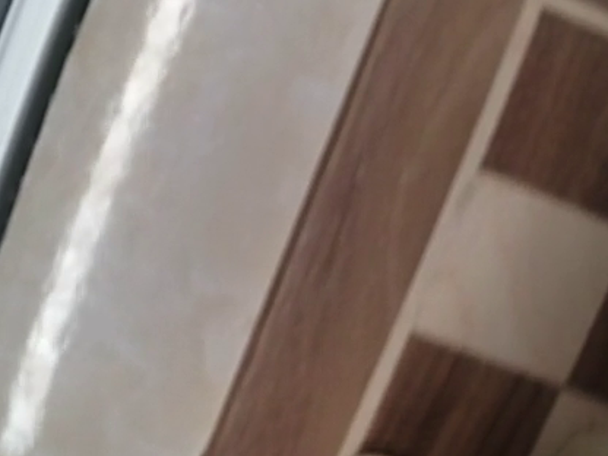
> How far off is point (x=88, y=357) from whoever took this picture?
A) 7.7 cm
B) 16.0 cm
B) 16.0 cm
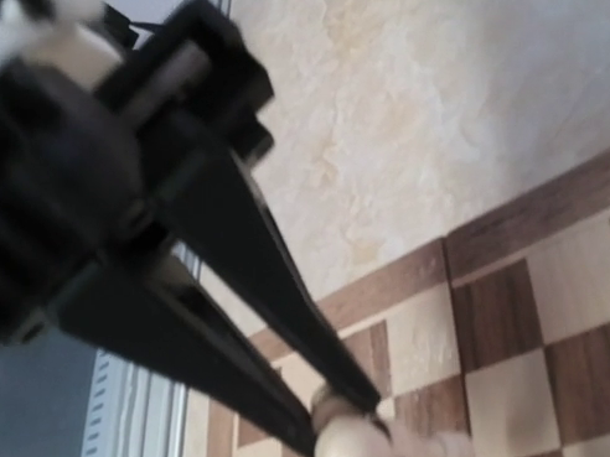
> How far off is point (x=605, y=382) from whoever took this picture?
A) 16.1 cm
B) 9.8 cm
A) 16.1 cm
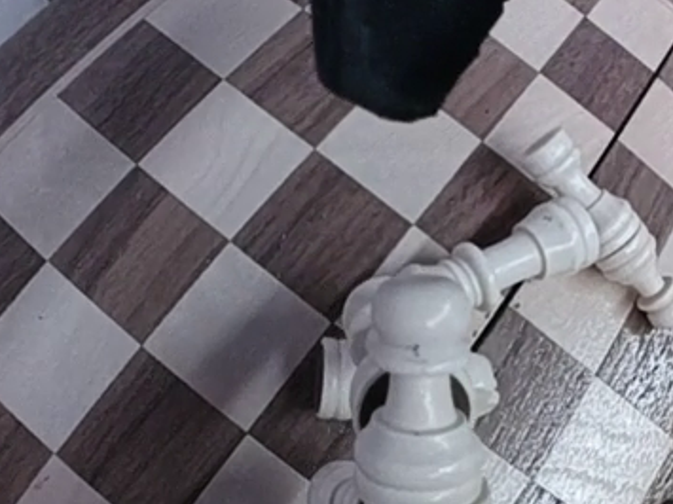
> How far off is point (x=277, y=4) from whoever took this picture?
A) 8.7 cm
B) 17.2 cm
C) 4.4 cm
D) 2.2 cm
B) 17.2 cm
